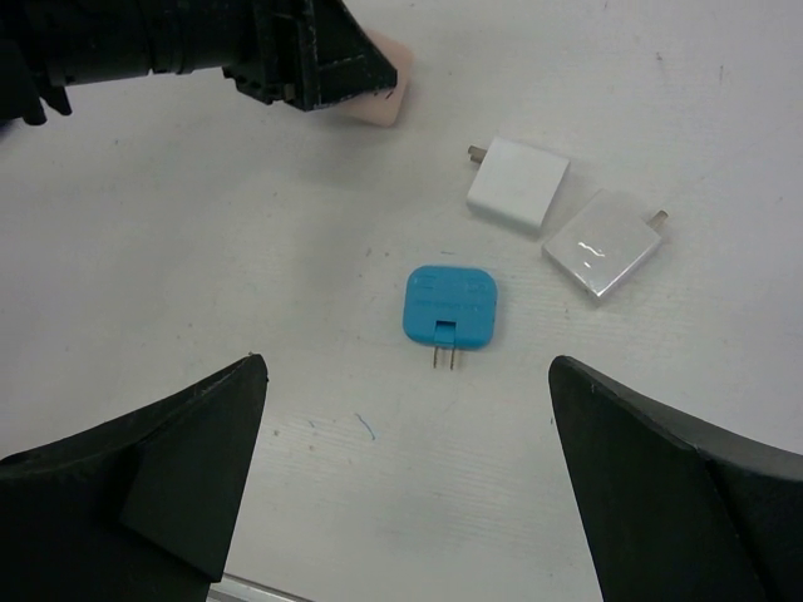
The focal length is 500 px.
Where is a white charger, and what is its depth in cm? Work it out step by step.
Location: (606, 241)
Endpoints: (582, 210), (637, 268)
Span in pixels = √((637 - 582)² + (268 - 210)²) = 80 px
Actual span ≈ 5.2 cm
Distance = focal length × actual span / span in pixels = 500 × 5.2 / 80 = 32.5 cm
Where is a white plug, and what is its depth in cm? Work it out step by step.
Location: (517, 182)
Endpoints: (497, 220), (523, 144)
Span in pixels = √((523 - 497)² + (220 - 144)²) = 80 px
Actual span ≈ 5.4 cm
Distance = focal length × actual span / span in pixels = 500 × 5.4 / 80 = 33.8 cm
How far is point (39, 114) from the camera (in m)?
0.228
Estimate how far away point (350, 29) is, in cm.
30.4
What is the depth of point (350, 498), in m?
0.368
